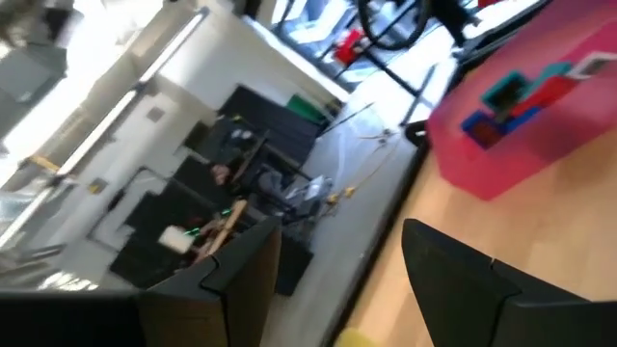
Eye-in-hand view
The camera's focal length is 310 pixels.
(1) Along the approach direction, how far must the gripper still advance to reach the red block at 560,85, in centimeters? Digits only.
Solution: 28.6
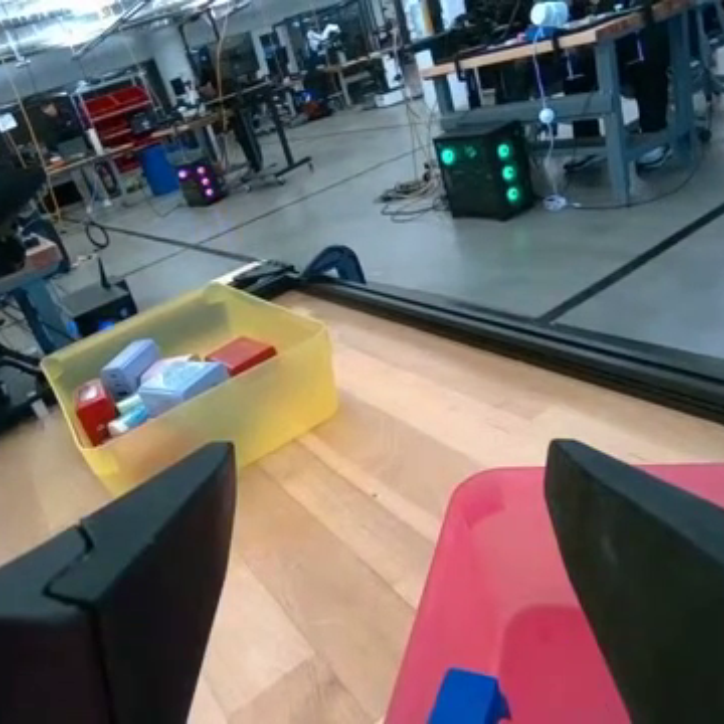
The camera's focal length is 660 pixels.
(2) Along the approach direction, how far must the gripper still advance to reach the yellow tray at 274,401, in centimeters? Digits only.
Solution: 31.8
